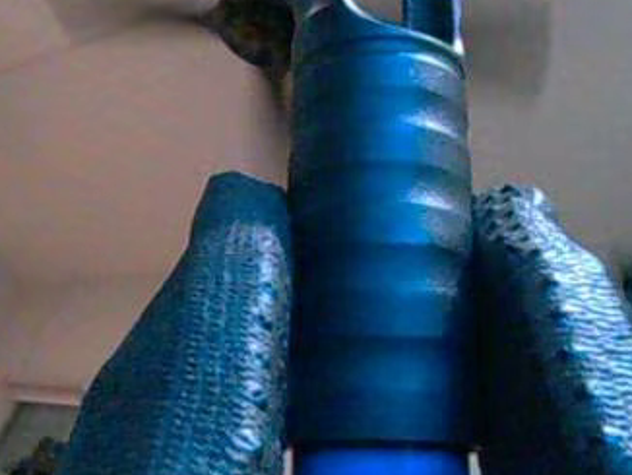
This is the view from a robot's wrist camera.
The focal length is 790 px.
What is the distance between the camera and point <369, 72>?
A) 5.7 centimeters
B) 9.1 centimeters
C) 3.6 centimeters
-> B
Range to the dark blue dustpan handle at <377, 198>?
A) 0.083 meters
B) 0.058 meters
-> A
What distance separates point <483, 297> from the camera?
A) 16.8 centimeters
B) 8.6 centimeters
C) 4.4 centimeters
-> B
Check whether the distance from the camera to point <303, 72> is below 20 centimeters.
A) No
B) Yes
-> B
